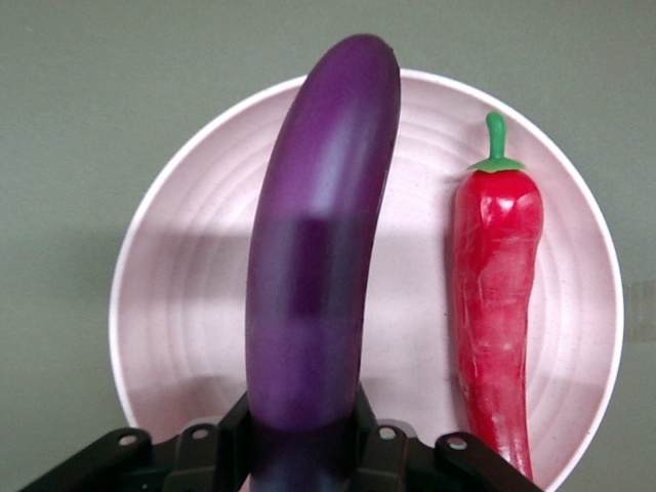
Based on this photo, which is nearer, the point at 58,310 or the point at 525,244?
the point at 525,244

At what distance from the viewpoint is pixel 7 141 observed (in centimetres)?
16.3

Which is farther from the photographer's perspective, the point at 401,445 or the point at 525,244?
the point at 525,244

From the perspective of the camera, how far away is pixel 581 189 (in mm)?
148

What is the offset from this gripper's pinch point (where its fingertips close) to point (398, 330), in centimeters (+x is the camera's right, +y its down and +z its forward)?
(3.9, -2.8, 0.8)

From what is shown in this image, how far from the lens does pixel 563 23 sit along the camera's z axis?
0.561 ft

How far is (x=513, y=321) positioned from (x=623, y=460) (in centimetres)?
10.7

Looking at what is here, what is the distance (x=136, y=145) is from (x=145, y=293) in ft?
0.209

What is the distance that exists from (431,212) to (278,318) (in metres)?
0.089

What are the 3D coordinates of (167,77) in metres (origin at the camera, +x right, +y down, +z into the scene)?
(-0.068, -0.072, 0.164)

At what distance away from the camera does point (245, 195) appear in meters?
0.159

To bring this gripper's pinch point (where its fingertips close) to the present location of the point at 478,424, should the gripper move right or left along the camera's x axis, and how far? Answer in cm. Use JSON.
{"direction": "right", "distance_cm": 6.9}

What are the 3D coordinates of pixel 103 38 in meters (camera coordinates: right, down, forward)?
(-0.094, -0.087, 0.162)

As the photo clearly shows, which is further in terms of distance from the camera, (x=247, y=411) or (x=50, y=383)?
(x=50, y=383)

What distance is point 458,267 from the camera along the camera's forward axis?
0.521 ft

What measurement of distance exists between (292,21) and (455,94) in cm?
7.6

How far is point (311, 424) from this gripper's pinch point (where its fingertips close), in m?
0.052

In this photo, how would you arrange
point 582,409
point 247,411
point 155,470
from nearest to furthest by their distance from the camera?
1. point 155,470
2. point 247,411
3. point 582,409

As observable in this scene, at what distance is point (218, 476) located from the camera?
0.099 meters

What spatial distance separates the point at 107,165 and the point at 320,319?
0.121 metres

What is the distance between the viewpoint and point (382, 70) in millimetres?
109

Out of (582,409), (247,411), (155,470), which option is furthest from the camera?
(582,409)

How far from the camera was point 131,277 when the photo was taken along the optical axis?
145 millimetres

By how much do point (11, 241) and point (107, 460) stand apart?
0.117 meters

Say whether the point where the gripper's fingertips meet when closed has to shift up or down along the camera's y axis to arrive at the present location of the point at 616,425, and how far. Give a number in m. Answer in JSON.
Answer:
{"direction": "down", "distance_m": 0.021}

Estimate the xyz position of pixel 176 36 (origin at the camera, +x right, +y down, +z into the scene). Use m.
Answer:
(-0.064, -0.089, 0.164)

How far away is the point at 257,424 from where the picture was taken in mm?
119
